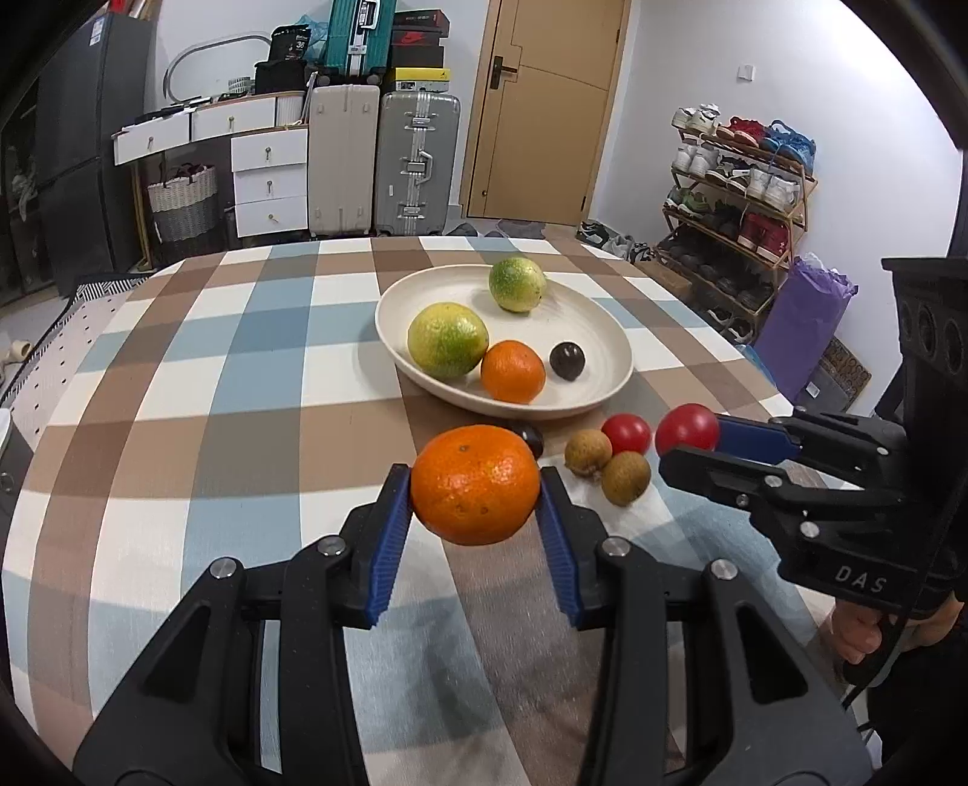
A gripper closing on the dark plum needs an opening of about 2.7 cm.
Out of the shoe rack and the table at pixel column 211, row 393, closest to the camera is the table.
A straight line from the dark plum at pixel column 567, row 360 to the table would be 25.2 cm long.
